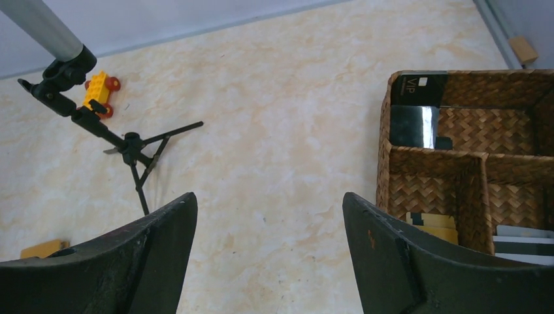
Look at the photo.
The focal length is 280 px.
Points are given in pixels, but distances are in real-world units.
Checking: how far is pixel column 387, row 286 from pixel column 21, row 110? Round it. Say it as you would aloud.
Eighty centimetres
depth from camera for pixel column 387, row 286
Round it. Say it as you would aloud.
Nine centimetres
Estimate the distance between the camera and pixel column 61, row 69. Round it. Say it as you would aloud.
Twenty-nine centimetres
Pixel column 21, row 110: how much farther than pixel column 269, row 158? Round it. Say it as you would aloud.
Eighteen centimetres
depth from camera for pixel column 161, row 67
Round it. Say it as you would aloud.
Fifty-seven centimetres
